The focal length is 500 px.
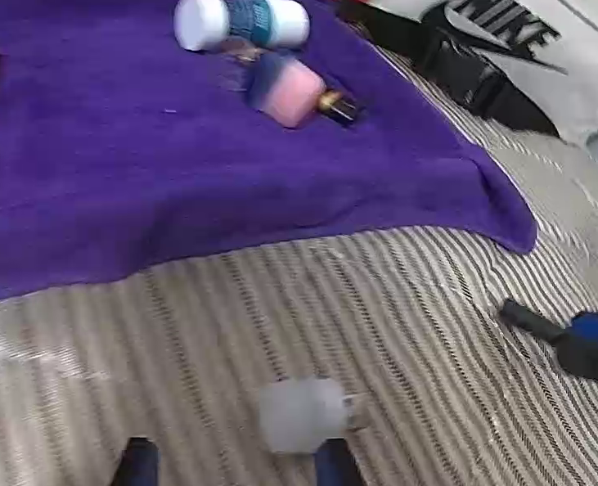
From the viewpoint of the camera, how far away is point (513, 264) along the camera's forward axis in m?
0.267

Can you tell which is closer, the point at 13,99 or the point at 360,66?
the point at 13,99

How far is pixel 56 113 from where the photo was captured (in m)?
0.212

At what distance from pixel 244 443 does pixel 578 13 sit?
447mm

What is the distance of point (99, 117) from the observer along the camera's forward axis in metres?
0.219

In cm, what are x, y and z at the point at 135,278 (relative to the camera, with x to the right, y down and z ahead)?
(-5.9, 1.2, 17.3)

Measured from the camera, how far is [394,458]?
16.4 cm

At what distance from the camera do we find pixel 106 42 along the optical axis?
0.864 feet

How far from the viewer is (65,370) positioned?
142 mm

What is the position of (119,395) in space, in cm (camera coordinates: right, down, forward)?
(-5.6, 4.7, 14.4)

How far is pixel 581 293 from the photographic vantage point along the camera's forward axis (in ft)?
0.927

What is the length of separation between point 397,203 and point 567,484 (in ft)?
0.493

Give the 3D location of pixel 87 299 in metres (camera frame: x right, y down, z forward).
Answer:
(-0.072, 0.018, 0.161)

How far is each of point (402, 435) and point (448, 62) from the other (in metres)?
0.315

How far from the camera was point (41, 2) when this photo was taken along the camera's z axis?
0.249m

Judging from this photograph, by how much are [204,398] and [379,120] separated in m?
0.201

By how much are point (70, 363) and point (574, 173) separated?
0.438 meters

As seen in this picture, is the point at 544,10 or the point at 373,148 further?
the point at 544,10

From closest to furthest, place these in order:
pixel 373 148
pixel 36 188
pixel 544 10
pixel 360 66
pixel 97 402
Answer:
1. pixel 97 402
2. pixel 36 188
3. pixel 373 148
4. pixel 360 66
5. pixel 544 10

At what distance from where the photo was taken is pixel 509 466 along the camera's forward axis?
179mm

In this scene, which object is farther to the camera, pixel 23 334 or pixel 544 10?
pixel 544 10

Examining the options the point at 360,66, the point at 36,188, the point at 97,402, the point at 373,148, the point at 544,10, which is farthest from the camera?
the point at 544,10

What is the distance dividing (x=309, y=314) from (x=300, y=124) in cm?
12.0
